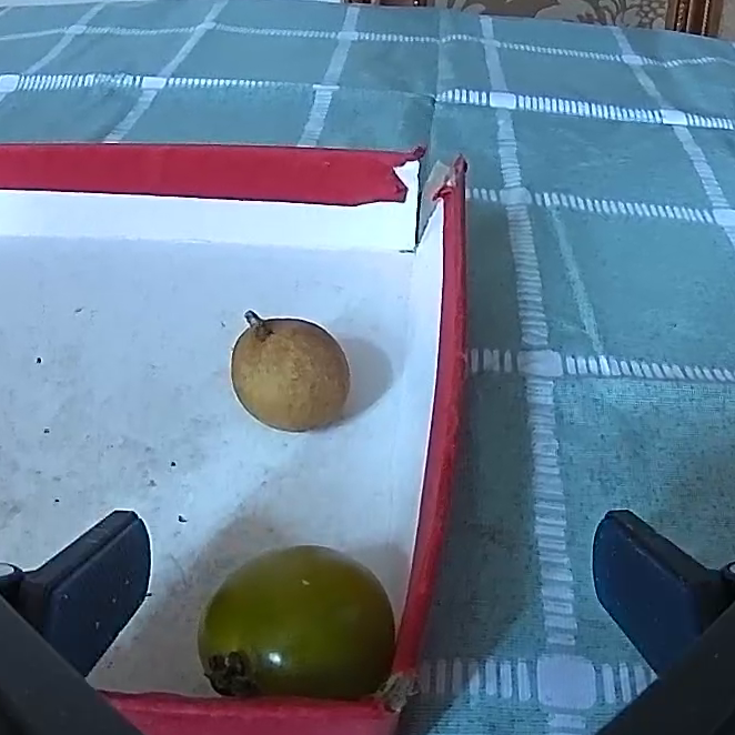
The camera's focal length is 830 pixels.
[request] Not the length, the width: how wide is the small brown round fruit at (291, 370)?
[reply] 2.9cm
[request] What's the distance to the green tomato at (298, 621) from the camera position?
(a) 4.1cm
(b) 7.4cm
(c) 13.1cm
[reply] c
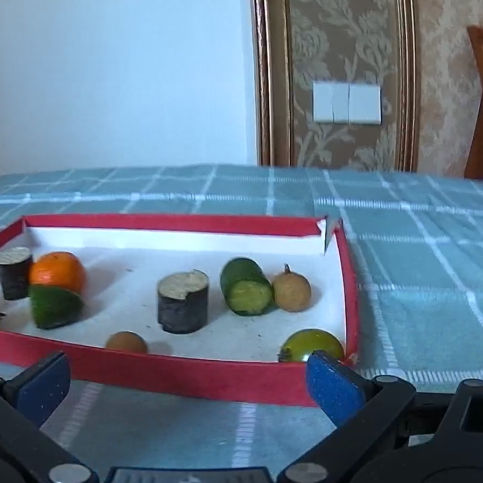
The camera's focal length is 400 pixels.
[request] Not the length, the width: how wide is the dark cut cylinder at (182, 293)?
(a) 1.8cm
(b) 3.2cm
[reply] b
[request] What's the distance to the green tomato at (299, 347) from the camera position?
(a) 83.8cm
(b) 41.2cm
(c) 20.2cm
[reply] c
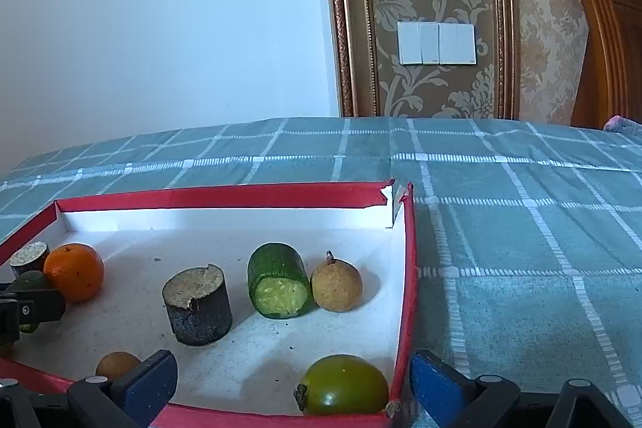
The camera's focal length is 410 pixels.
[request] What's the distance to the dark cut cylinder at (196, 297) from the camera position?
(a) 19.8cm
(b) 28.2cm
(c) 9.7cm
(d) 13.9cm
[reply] a
